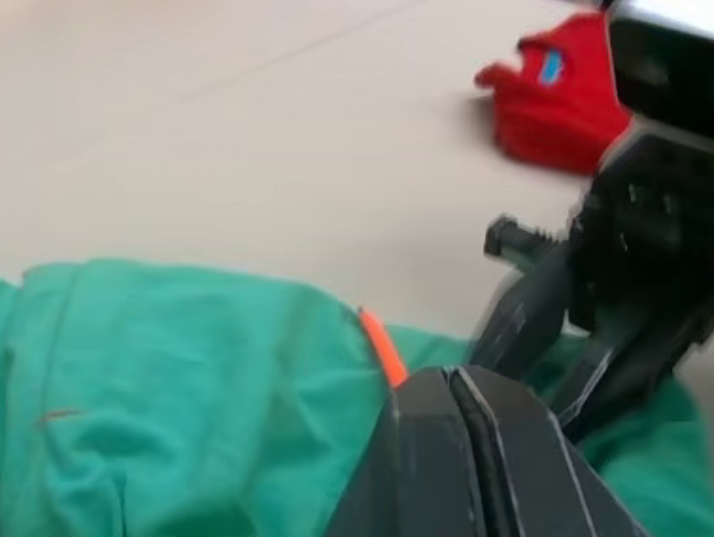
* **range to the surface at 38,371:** 206 mm
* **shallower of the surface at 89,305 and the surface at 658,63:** The surface at 658,63
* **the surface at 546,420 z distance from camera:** 75 mm
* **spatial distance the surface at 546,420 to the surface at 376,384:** 166 mm
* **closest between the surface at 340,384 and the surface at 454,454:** The surface at 454,454
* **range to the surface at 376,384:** 239 mm
